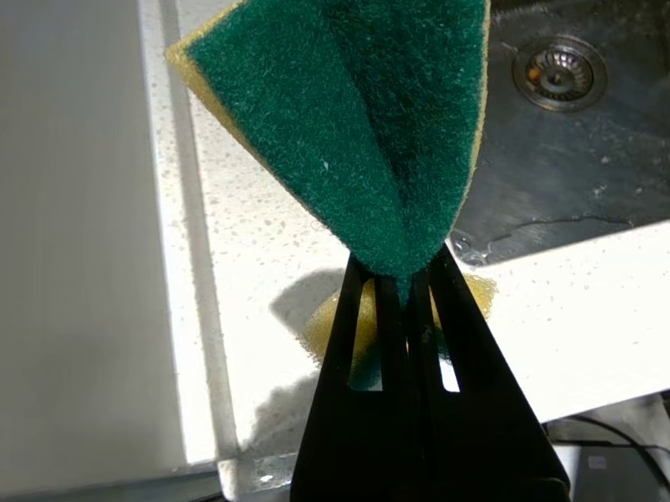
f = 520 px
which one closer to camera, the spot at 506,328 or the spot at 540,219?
That's the spot at 506,328.
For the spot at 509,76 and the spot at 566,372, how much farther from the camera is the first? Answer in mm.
Roughly 354 mm.
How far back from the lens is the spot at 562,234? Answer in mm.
Its depth is about 565 mm.
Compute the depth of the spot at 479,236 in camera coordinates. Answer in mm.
584 mm, roughly.
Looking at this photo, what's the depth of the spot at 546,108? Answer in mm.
The depth is 627 mm.
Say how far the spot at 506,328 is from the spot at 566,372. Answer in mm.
43 mm or so.
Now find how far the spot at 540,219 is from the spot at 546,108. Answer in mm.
153 mm
